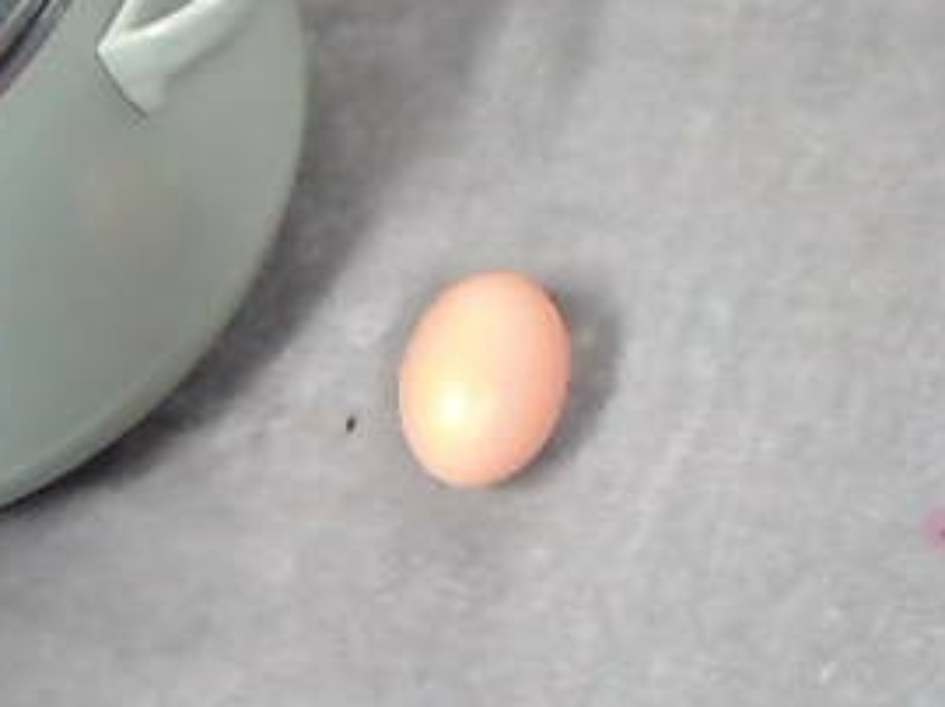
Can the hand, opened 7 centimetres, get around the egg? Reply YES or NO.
YES.

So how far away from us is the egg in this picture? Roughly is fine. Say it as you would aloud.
Thirty-nine centimetres.

